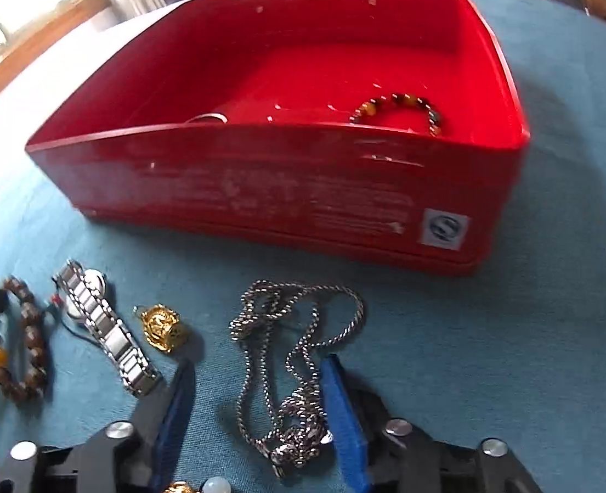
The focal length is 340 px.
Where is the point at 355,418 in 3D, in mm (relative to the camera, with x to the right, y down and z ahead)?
(15, 45, 81)

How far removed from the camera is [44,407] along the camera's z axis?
12.5 centimetres

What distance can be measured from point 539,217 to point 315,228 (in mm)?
117

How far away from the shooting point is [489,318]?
0.394 ft

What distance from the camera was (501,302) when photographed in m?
0.122

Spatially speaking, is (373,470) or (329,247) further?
(329,247)

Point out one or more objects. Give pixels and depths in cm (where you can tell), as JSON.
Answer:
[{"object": "coloured bead bracelet", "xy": [401, 100]}, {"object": "silver chain necklace", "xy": [291, 377]}, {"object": "red tin box", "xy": [291, 190], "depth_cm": 11.8}, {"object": "metal ring", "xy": [210, 117]}, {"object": "white bead", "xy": [216, 489], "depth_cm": 9.5}, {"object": "silver watch", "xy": [107, 325], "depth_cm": 14.2}]

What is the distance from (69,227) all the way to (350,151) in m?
0.202

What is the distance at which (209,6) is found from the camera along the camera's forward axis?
0.256 m

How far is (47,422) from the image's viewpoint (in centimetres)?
12.0

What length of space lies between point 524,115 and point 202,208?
0.133 m

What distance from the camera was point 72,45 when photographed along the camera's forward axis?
3.908ft

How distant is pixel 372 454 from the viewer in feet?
0.221

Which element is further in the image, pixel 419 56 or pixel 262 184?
pixel 419 56

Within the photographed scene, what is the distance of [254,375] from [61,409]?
108 millimetres

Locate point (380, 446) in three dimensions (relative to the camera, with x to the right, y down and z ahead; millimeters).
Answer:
(20, 47, 70)

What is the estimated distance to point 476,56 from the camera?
0.156 m

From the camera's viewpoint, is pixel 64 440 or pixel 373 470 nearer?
pixel 373 470
